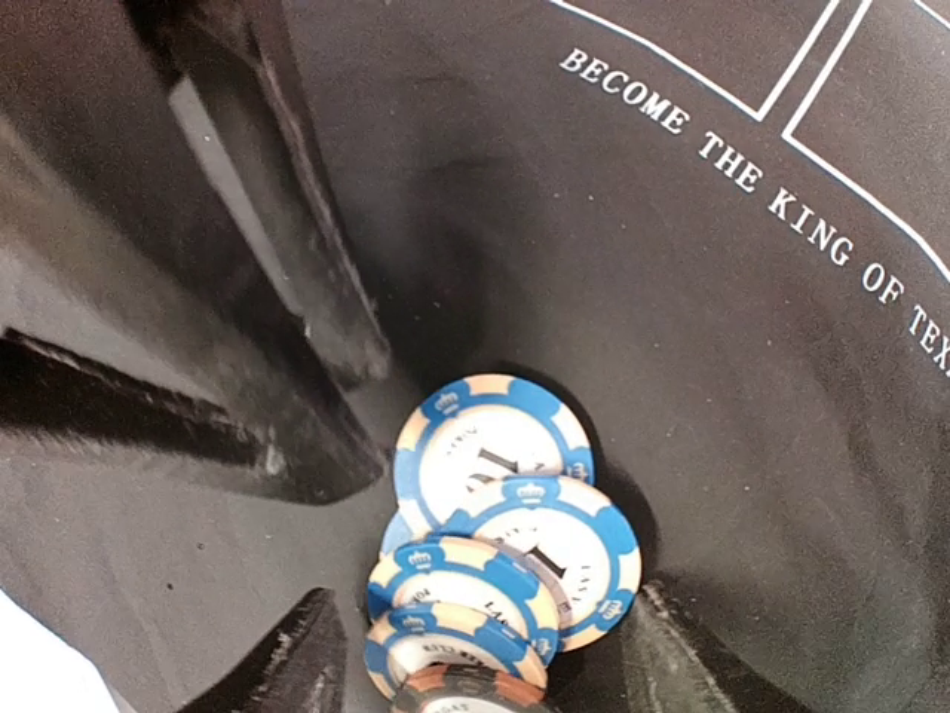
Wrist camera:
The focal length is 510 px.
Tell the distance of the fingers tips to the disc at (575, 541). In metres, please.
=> 0.026
